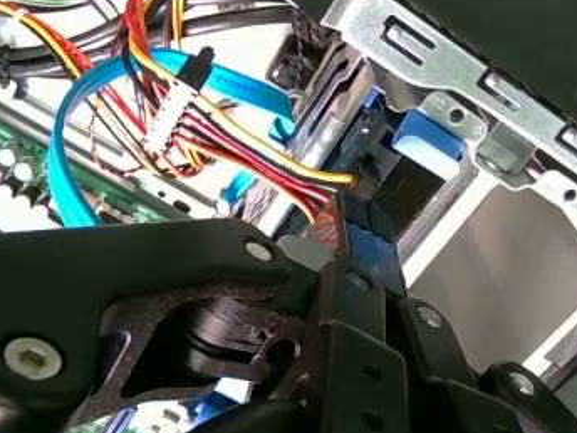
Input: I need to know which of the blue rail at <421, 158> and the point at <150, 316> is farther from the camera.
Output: The blue rail at <421, 158>.
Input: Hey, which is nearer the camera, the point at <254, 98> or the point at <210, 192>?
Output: The point at <254, 98>.
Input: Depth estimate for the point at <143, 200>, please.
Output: 33.6 centimetres.
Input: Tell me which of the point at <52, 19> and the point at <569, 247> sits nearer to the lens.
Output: The point at <569, 247>.
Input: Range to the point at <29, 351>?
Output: 7.1 centimetres.
